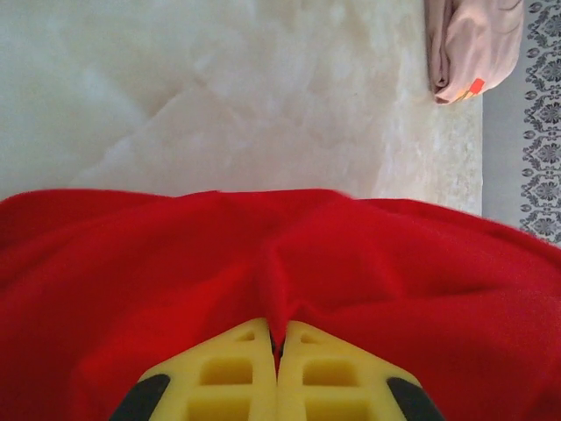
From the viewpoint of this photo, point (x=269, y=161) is 183 mm away.
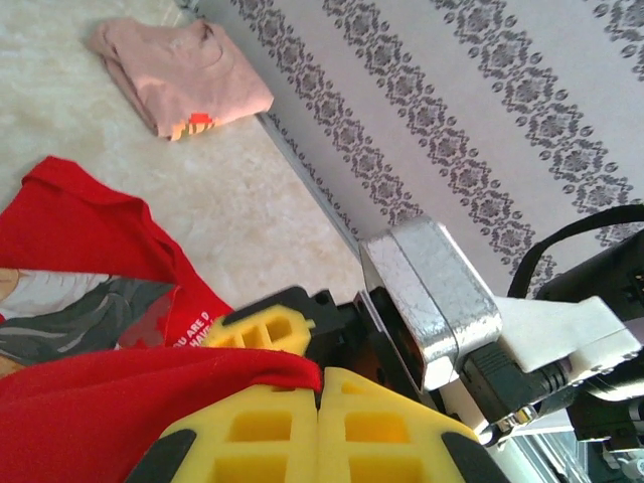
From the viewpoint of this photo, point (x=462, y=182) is 638 mm away.
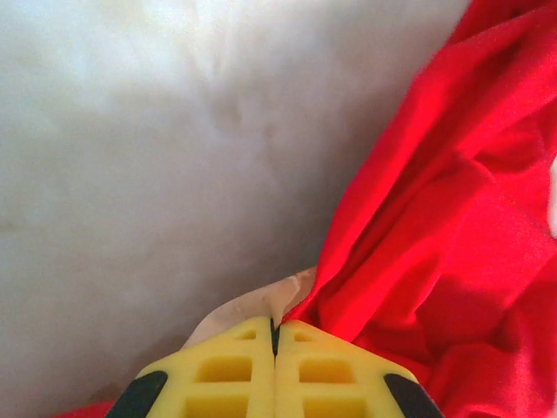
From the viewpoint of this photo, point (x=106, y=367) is 122 mm away.
